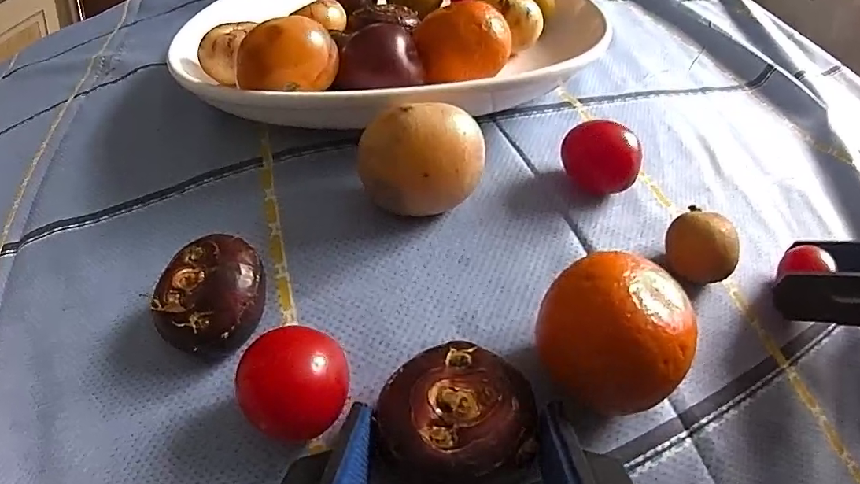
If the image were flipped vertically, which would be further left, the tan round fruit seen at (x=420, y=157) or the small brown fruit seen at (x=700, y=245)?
the tan round fruit
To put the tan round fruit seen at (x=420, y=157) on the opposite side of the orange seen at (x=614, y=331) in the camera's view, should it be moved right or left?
right
